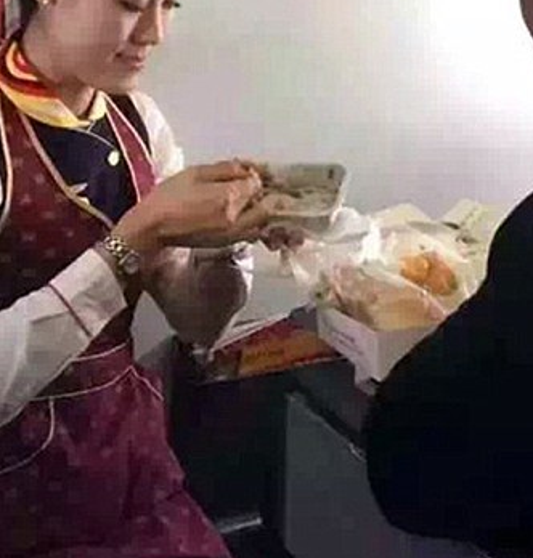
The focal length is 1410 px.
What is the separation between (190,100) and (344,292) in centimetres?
55

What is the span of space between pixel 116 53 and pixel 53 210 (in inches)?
6.5

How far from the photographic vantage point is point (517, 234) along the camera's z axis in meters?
0.98

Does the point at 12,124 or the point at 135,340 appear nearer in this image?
the point at 12,124

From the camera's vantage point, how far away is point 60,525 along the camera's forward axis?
1.39 metres

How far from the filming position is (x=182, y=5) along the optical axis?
1.81 m

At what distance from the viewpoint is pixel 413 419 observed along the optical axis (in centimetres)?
103

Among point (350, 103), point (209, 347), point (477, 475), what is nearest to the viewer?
point (477, 475)

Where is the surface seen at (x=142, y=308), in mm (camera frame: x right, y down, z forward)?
(-161, 39, 1830)

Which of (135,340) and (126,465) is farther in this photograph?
(135,340)

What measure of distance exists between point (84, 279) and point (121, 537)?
0.97 ft

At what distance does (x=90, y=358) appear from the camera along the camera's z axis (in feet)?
4.67

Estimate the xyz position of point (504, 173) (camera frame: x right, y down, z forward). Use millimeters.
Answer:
(366, -162, 2157)

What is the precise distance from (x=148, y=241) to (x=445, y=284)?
345 millimetres

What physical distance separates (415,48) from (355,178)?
8.0 inches

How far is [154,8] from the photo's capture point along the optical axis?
1372 mm

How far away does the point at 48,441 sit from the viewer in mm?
1386

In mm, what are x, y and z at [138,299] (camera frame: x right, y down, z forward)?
(-145, 23, 1599)

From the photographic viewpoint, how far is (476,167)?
2.13 meters

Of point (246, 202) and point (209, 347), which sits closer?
point (246, 202)

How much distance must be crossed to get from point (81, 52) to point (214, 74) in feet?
1.71

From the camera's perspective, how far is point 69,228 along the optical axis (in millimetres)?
1375

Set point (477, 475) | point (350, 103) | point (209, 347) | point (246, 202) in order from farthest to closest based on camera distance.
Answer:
point (350, 103), point (209, 347), point (246, 202), point (477, 475)
